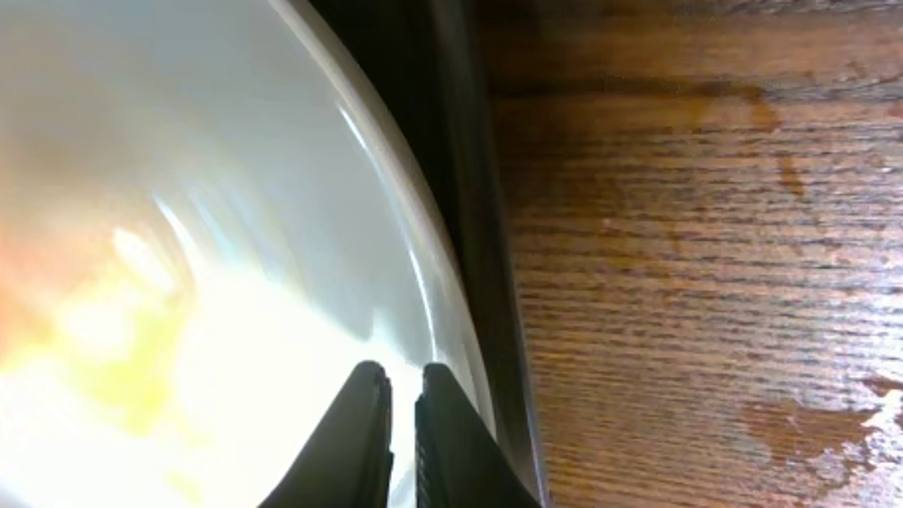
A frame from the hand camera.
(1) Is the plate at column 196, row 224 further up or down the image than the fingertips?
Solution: Up.
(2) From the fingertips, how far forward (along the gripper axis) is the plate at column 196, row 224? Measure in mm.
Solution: 26 millimetres.
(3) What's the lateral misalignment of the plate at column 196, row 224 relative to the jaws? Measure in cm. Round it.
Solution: 4 centimetres to the left.
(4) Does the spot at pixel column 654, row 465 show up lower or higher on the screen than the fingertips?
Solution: Lower.
